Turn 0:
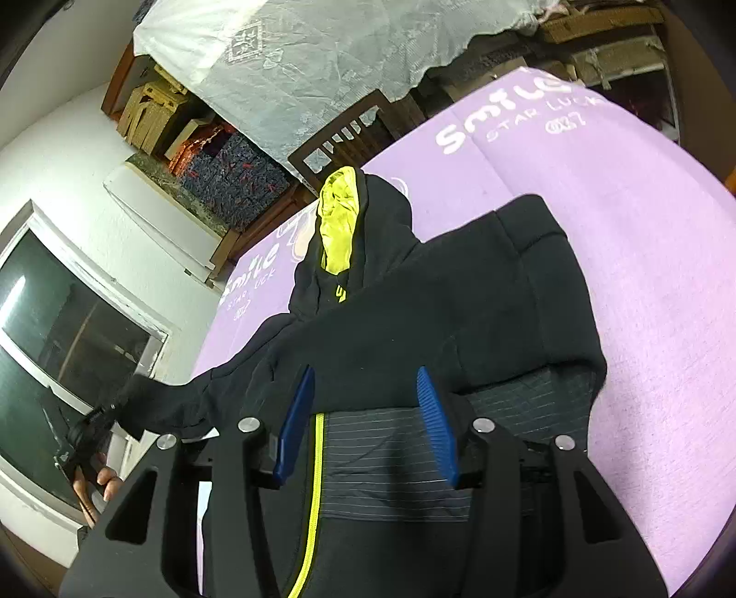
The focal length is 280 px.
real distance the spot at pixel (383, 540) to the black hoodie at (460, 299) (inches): 6.8
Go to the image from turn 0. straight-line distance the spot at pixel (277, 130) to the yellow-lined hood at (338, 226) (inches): 32.4
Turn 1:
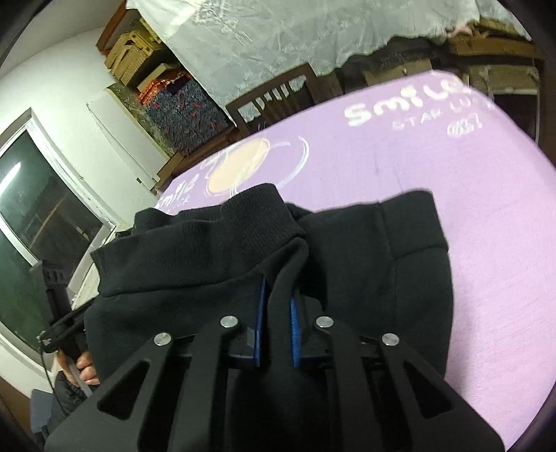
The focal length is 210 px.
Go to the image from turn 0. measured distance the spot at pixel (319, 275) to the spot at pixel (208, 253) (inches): 52.4
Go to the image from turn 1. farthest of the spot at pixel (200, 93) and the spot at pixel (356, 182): spot at pixel (200, 93)
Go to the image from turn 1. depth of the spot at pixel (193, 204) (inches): 17.0
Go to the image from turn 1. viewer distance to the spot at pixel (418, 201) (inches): 5.1
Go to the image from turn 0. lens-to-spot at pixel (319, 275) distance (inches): 13.4
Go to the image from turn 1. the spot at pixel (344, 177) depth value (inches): 9.2
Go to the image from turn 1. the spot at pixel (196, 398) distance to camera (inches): 1.6
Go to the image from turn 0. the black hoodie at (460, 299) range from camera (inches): 7.6
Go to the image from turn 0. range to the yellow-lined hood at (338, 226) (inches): 14.4
